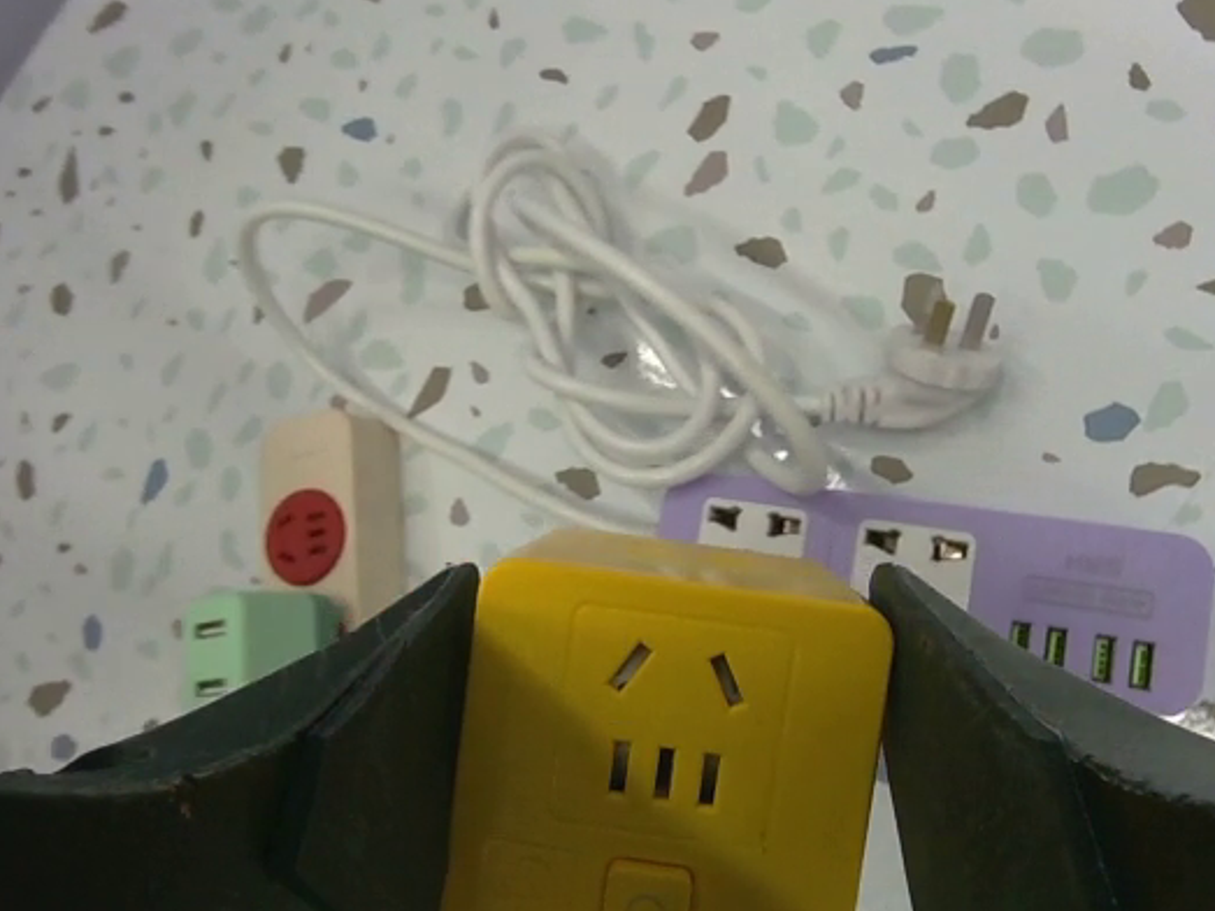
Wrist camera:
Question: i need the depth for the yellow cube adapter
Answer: Roughly 12.2 centimeters.

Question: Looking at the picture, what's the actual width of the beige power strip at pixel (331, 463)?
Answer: Roughly 5.3 centimeters.

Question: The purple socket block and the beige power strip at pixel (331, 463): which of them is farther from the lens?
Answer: The beige power strip.

